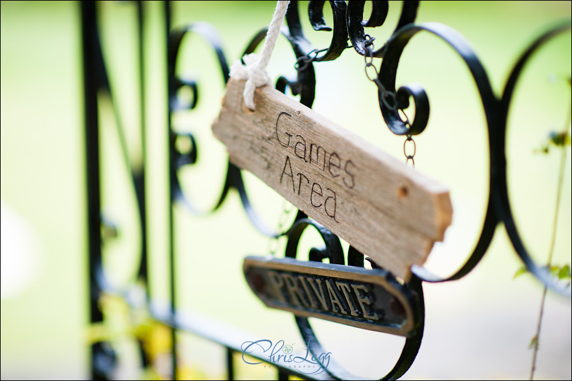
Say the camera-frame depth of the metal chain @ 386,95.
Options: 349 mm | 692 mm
692 mm
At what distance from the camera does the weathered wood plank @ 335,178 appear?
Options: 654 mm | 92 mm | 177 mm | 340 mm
654 mm
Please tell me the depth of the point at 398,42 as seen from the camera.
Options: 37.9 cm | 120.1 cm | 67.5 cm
67.5 cm
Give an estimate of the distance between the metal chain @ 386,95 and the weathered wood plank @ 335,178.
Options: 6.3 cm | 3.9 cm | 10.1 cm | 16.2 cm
10.1 cm
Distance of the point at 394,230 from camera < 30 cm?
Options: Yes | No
No
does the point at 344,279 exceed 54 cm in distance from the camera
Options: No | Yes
Yes
